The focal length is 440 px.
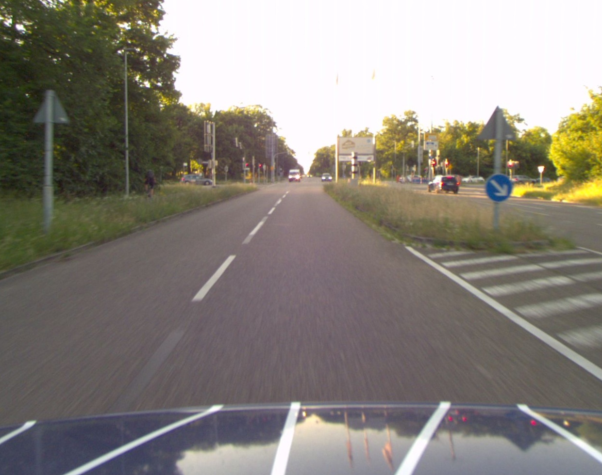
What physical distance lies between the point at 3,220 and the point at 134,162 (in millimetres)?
20028

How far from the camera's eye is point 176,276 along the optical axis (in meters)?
7.58

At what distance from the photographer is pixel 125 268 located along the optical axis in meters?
8.40

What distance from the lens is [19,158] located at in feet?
48.8

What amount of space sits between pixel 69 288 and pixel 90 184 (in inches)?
660

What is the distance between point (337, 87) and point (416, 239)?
30029 mm

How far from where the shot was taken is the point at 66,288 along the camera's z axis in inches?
274

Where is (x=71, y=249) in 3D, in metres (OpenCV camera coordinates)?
(-4.96, 0.23, 9.57)

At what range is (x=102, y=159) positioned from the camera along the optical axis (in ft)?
76.2

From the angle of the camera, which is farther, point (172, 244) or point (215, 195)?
point (215, 195)

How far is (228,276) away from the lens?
745cm

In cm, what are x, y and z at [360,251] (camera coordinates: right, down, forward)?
(127, 26, 971)

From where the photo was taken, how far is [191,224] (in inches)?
610

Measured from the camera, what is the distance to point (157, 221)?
49.5 feet

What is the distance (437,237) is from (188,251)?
546 centimetres

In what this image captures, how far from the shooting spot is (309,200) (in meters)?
25.3

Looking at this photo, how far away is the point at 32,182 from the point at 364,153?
27.1m

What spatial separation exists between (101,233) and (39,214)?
6.89 feet

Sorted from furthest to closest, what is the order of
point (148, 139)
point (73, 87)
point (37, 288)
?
point (148, 139) → point (73, 87) → point (37, 288)

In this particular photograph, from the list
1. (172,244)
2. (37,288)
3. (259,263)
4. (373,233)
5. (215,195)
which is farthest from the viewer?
(215,195)

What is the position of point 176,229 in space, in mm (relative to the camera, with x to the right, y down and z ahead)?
(-3931, -296, 13884)

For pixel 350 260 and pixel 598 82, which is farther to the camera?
pixel 598 82

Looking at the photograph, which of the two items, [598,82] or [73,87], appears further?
[598,82]
